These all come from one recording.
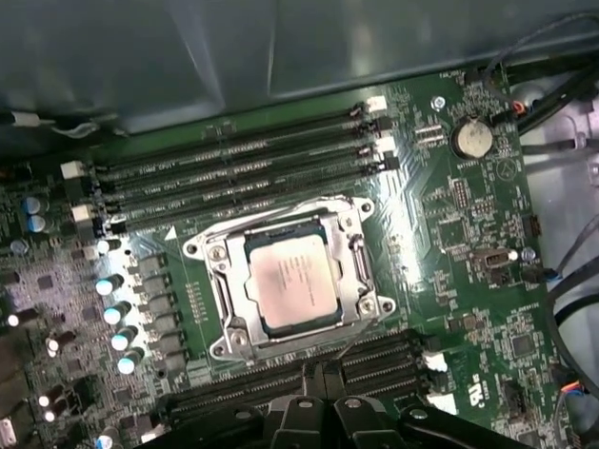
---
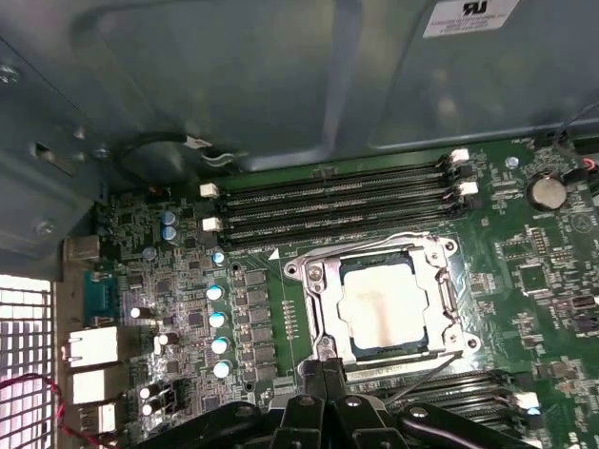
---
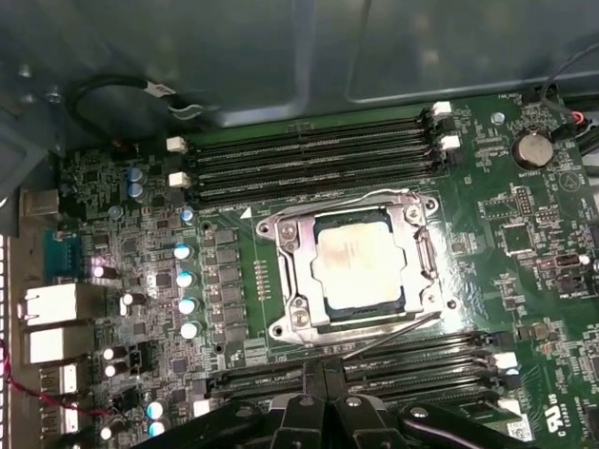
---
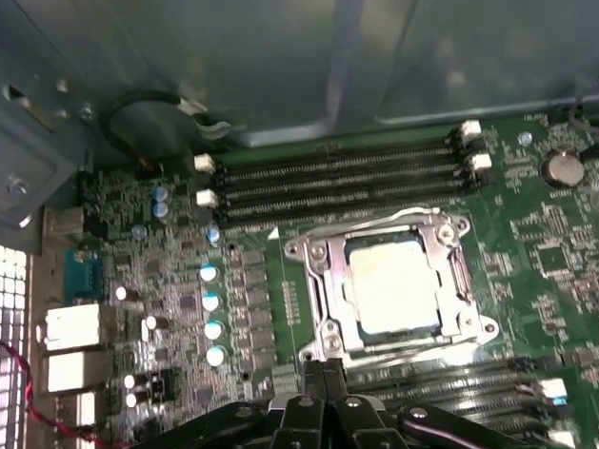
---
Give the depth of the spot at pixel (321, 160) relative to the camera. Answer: 0.216 meters
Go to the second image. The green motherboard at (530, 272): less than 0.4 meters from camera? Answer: yes
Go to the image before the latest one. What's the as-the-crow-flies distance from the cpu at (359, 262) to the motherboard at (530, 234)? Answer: 0.100 meters
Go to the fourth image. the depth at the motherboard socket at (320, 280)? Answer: 0.194 meters
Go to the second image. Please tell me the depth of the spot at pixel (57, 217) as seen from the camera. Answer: 0.163 meters
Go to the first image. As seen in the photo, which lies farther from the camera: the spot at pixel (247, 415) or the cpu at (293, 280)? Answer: the cpu at (293, 280)
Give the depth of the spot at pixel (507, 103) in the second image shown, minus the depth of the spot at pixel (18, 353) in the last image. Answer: 0.050 meters
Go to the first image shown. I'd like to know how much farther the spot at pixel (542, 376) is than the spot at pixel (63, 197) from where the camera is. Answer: 0.032 meters
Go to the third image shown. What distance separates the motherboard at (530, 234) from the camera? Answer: 0.211 meters
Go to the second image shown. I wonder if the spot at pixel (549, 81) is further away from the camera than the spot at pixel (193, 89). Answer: yes
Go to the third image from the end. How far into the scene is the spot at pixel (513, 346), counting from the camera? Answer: 0.210 meters
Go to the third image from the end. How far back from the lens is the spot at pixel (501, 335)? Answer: 0.211 meters
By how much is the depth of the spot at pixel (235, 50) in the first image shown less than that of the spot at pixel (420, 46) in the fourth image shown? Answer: 0.034 meters
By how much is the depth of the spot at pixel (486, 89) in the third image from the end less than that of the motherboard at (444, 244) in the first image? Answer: 0.028 meters
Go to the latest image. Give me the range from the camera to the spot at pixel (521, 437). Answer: 0.172 meters
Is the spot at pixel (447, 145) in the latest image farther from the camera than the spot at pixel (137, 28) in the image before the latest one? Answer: yes
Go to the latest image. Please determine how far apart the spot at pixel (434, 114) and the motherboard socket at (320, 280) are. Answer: 0.117 meters
